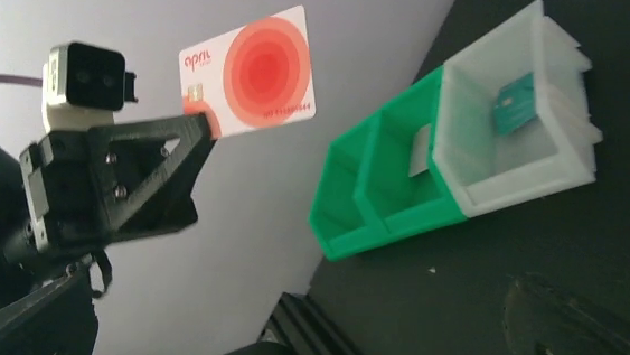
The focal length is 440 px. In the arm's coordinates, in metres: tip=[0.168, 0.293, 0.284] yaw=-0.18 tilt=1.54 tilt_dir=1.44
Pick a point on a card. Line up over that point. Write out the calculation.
Card: pixel (245, 77)
Going straight down, the gripper lands: below the picture
Error right in the picture: about -0.016 m
Error up in the picture: about 0.140 m
Picture right, in the arm's axes = (cos(yaw), sin(yaw)) = (cos(-0.18), sin(-0.18)) = (0.984, -0.179)
Picture up, in the arm's axes = (-sin(yaw), cos(yaw)) = (0.179, 0.984)
Move = error right * picture right + error up * picture up = -0.016 * (0.984, -0.179) + 0.140 * (0.179, 0.984) = (0.009, 0.141) m
New position = tip + move = (0.168, 0.293) + (0.009, 0.141) = (0.177, 0.434) m
Distance to move = sqrt(0.009^2 + 0.141^2) = 0.141 m
Lined up before the move (within 0.02 m)? 0.141 >= 0.02, so no
